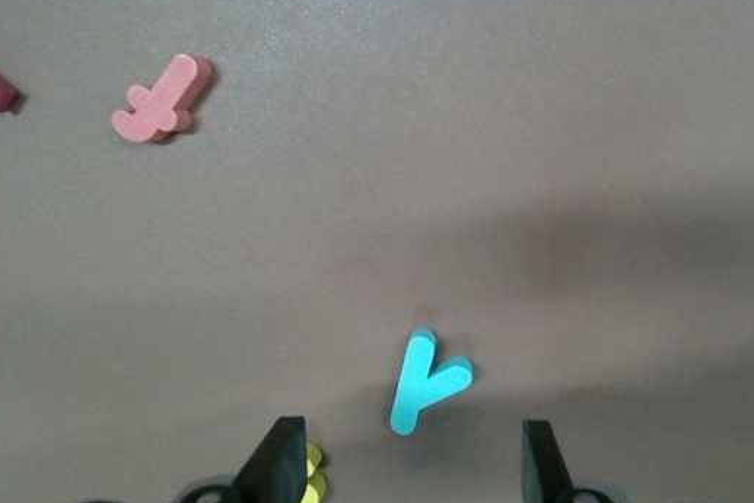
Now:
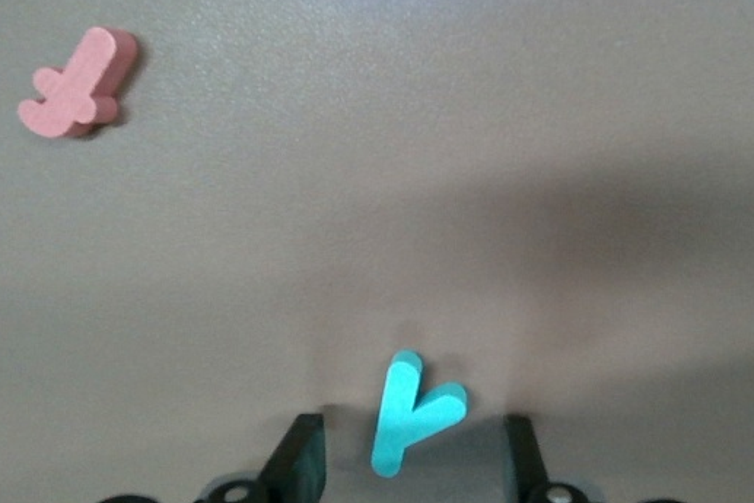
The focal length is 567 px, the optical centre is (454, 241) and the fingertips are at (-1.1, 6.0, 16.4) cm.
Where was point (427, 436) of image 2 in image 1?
[439, 399]
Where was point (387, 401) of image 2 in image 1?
[406, 370]
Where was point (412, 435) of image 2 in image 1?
[426, 399]
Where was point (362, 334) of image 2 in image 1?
[386, 314]
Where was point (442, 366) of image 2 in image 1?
[453, 342]
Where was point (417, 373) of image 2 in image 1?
[432, 347]
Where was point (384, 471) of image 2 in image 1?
[401, 429]
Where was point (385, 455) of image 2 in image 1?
[402, 416]
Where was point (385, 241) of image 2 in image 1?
[409, 236]
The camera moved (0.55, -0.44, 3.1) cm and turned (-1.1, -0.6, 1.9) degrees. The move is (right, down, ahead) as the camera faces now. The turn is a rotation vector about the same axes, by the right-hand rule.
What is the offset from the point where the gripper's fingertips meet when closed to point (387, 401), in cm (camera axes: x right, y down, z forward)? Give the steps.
In image 1: (406, 370)
Lens distortion: small
Corrected for the turn = (406, 370) rotated by (1.1, 0.6, -1.9) degrees = (416, 360)
Shift in y = 360 − 401 = -41 px
Pixels from centre = 360 − 241 = 119 px
Depth = (focal length × move down − pixels from centre × move ahead) ÷ shift = (567 × (-0.44) − 119 × 3.1) ÷ (-41) = (-249.48 − 368.9) ÷ (-41) = -618.38 ÷ (-41) = 15.1 cm
Right of the camera = (x − centre x) × depth ÷ focal length = (387 − 454) × 15.1 ÷ 567 = -1.8 cm
Down from the camera = (y − centre y) × depth ÷ focal length = (401 − 241) × 15.1 ÷ 567 = 4.3 cm
Offset = (right, down, depth) − fingertips = (-1.8, 4.3, 15.1) − (-1.1, 6.0, 16.4) = (-0.7, -1.7, -1.3) cm
Between the fingers? no
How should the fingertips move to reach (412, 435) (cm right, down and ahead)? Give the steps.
In image 1: (426, 399)
Lens distortion: small
Corrected for the turn = (426, 399) rotated by (1.1, 0.6, -1.9) degrees = (437, 388)
Shift in y = 388 − 435 = -47 px
Pixels from centre = 388 − 241 = 147 px
Depth = (focal length × move down − pixels from centre × move ahead) ÷ shift = (567 × (-0.44) − 147 × 3.1) ÷ (-47) = (-249.48 − 455.7) ÷ (-47) = -705.18 ÷ (-47) = 15.0 cm
Right of the camera = (x − centre x) × depth ÷ focal length = (412 − 454) × 15.0 ÷ 567 = -1.1 cm
Down from the camera = (y − centre y) × depth ÷ focal length = (435 − 241) × 15.0 ÷ 567 = 5.1 cm
Offset = (right, down, depth) − fingertips = (-1.1, 5.1, 15.0) − (-1.1, 6.0, 16.4) = (0.0, -0.9, -1.4) cm
Between the fingers? yes
